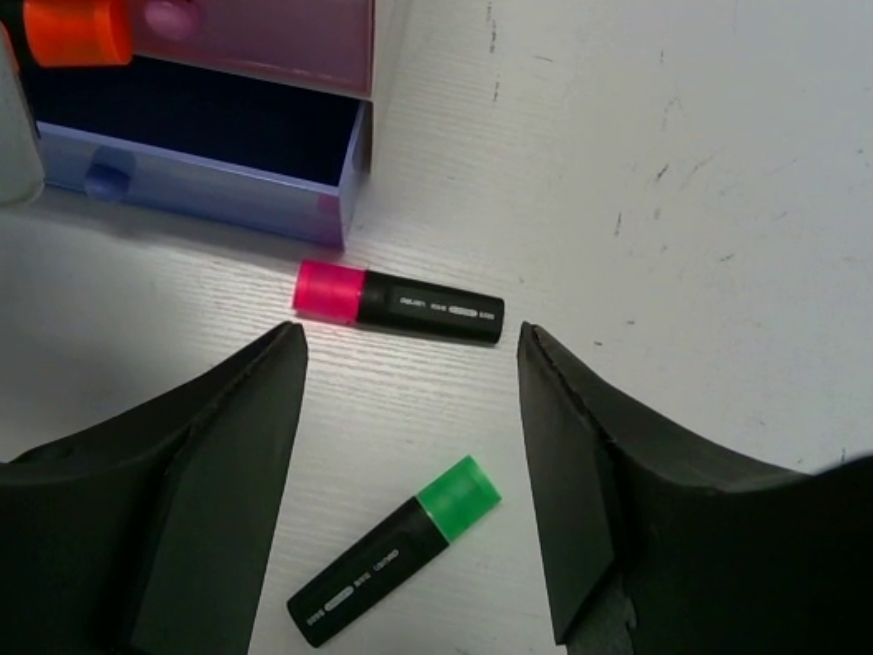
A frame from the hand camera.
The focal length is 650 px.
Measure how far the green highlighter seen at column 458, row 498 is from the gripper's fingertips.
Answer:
6.9 in.
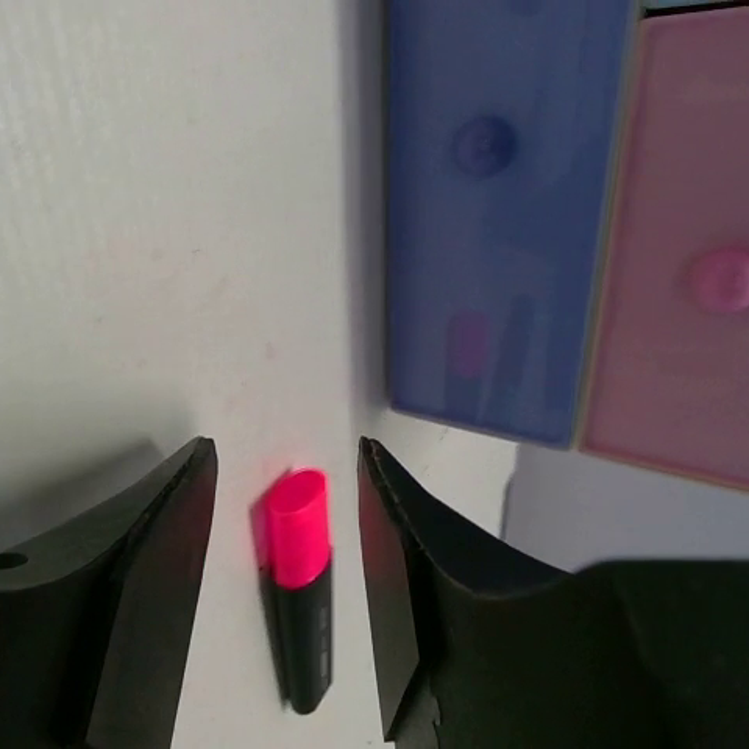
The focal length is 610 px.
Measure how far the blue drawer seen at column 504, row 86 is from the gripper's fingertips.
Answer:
5.7 in.
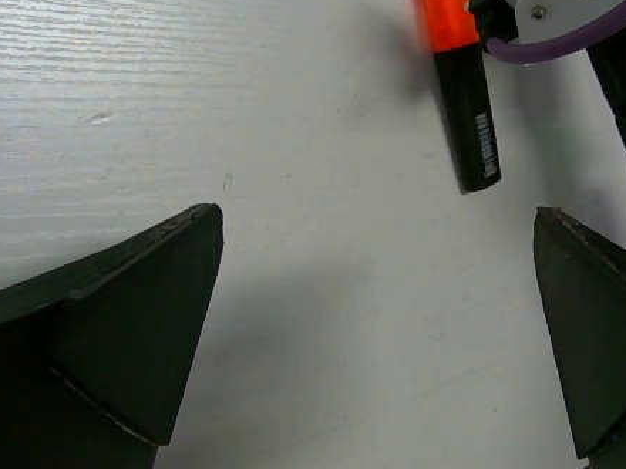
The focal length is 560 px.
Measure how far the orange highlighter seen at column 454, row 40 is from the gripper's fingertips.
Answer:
5.5 in.
